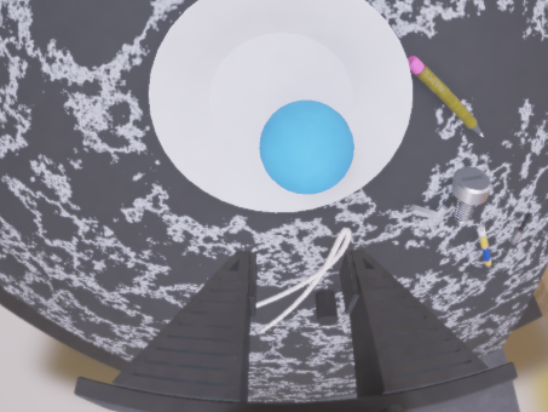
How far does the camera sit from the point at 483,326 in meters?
0.544

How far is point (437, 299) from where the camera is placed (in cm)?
41.7

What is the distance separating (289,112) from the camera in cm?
16.5

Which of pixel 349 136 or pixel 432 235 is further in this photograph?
pixel 432 235

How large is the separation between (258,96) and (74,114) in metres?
0.157

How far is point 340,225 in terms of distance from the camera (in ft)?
0.959

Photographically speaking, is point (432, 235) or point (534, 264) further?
point (534, 264)

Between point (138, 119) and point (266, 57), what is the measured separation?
0.111m

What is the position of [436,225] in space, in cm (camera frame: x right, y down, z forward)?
(18.2, 2.1, 29.4)

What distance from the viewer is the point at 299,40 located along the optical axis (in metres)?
0.169

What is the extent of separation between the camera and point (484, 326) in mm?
545

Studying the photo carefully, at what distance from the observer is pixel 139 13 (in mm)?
153

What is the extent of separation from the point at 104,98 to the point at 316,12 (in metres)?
0.167

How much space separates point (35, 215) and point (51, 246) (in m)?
0.062

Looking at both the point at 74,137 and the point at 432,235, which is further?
the point at 432,235

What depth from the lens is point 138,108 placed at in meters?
0.202

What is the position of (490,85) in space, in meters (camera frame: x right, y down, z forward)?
(0.179, -0.100, 0.182)

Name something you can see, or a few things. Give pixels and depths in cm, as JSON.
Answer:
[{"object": "hex key", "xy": [430, 212], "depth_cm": 27.1}, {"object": "pen", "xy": [443, 93], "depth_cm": 18.2}, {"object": "bolt", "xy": [469, 192], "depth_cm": 21.6}, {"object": "ball", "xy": [306, 147], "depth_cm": 15.8}, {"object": "cylinder", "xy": [326, 307], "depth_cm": 35.7}, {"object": "plate", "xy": [269, 68], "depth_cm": 18.2}]
